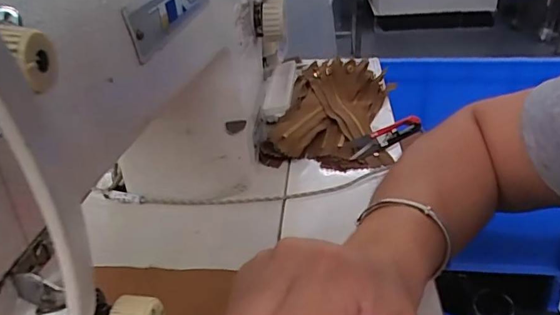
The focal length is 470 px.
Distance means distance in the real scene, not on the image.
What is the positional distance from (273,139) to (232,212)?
0.091 metres

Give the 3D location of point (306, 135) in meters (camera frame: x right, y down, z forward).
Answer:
(0.028, -0.023, 0.477)

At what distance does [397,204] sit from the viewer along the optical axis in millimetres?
296

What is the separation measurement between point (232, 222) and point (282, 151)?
94 millimetres

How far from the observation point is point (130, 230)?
400 mm

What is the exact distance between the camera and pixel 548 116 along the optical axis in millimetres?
311

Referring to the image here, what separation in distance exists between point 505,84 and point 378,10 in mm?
1936

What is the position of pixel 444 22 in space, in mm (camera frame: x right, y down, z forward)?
(909, -744, 2561)

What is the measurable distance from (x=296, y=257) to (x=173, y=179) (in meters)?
0.235

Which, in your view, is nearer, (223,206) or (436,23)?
(223,206)

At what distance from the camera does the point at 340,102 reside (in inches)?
20.84

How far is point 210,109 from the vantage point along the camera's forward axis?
0.355 meters

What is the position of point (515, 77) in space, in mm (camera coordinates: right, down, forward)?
(435, -147, 853)

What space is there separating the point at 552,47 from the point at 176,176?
8.044ft

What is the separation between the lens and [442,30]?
8.371ft

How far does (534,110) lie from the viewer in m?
0.324

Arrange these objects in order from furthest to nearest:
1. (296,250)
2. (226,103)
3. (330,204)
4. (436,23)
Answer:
(436,23) → (330,204) → (226,103) → (296,250)

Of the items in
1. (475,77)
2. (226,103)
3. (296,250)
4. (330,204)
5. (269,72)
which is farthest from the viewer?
(475,77)

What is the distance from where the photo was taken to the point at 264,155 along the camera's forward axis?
0.460 meters

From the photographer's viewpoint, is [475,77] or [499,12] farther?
[499,12]

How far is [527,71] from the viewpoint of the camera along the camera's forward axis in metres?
0.851

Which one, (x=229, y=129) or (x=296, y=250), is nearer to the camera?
(x=296, y=250)

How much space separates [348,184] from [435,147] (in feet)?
0.288
